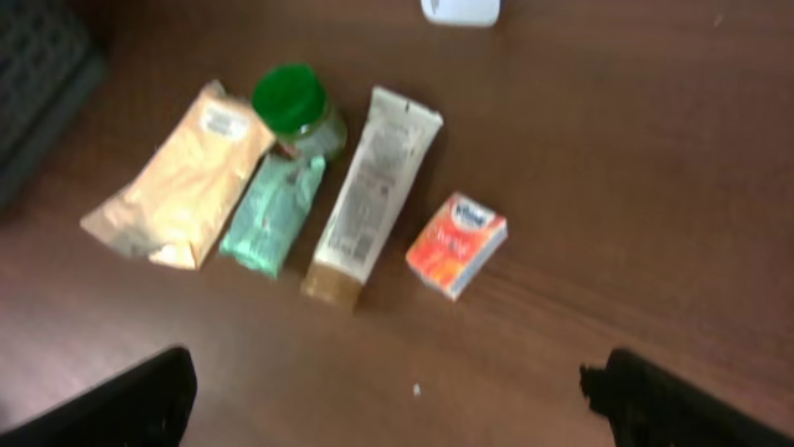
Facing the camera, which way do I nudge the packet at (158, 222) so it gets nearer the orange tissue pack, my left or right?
Left.
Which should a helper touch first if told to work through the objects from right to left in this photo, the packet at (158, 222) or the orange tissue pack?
The orange tissue pack.
